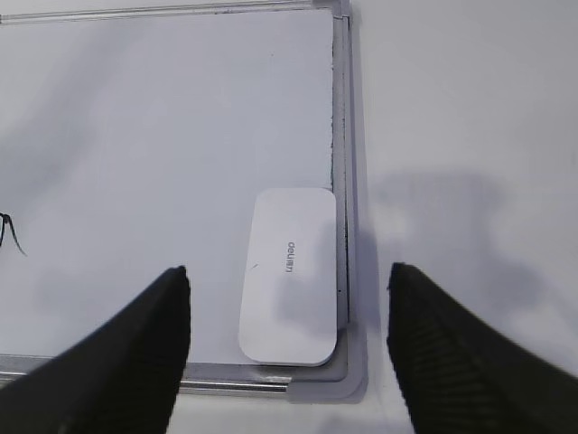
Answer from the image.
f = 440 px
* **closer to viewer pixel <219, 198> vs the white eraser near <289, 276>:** white eraser near <289, 276>
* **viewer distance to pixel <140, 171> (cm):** 41.0
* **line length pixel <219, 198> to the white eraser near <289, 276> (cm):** 11.8
